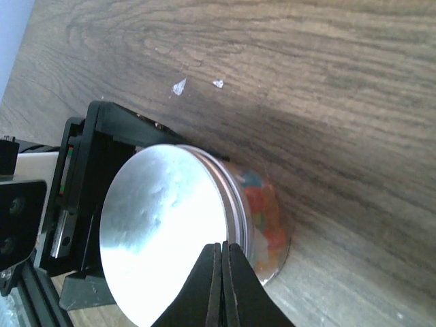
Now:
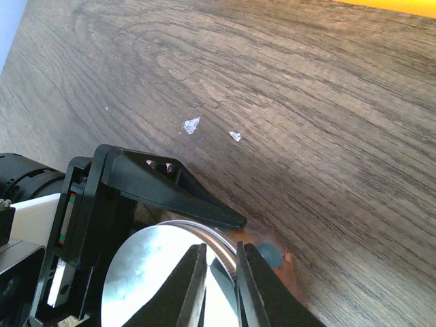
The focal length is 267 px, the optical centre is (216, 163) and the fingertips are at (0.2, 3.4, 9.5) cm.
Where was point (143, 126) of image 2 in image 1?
[136, 101]
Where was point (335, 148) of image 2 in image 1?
[303, 66]
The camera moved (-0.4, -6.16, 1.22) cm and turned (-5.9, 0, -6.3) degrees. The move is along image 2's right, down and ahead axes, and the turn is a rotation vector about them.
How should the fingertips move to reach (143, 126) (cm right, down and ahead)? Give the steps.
In image 1: (136, 101)
Lens distortion: small
Corrected for the turn = (136, 101) rotated by (5.9, 0, 6.3) degrees = (143, 62)
Disparity in y = 62 - 126 = -64 px
Pixels from centre = 62 - 163 = -101 px
Depth = (focal length * move down - pixels from centre * move ahead) / disparity = (267 * (-6.16) - (-101) * 1.22) / (-64) = (-1644.72 - (-123.22)) / (-64) = -1521.5 / (-64) = 23.8 cm
Right of the camera = (x - centre x) * depth / focal length = (143 - 216) * 23.8 / 267 = -6.5 cm
Down from the camera = (y - centre y) * depth / focal length = (126 - 163) * 23.8 / 267 = -3.3 cm
Offset = (right, down, depth) - fingertips = (-6.5, -3.3, 23.8) - (0.2, 3.4, 9.5) = (-6.7, -6.7, 14.3) cm
Between the fingers? no
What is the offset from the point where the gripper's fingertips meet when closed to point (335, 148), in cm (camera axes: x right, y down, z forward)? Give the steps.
In image 1: (303, 66)
Lens distortion: small
Corrected for the turn = (303, 66) rotated by (5.9, 0, 6.3) degrees = (319, 44)
Disparity in y = 44 - 148 = -104 px
Pixels from centre = 44 - 163 = -119 px
Depth = (focal length * move down - pixels from centre * move ahead) / disparity = (267 * (-6.16) - (-119) * 1.22) / (-104) = (-1644.72 - (-145.18)) / (-104) = -1499.54 / (-104) = 14.4 cm
Right of the camera = (x - centre x) * depth / focal length = (335 - 216) * 14.4 / 267 = 6.4 cm
Down from the camera = (y - centre y) * depth / focal length = (148 - 163) * 14.4 / 267 = -0.8 cm
Offset = (right, down, depth) - fingertips = (6.4, -0.8, 14.4) - (0.2, 3.4, 9.5) = (6.2, -4.2, 4.9) cm
Between the fingers? no
